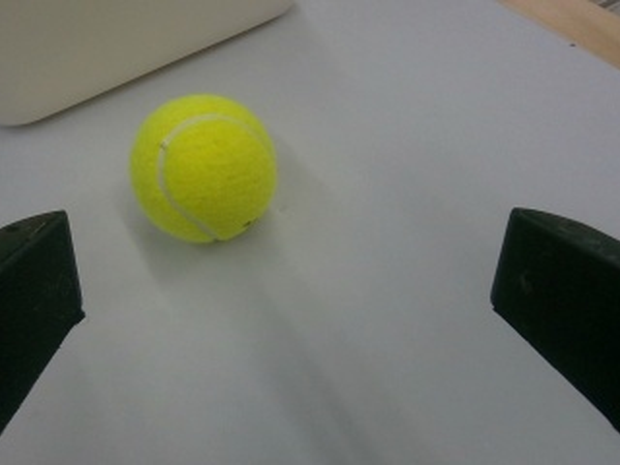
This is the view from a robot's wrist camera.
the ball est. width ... 6.2 cm
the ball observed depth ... 16.5 cm
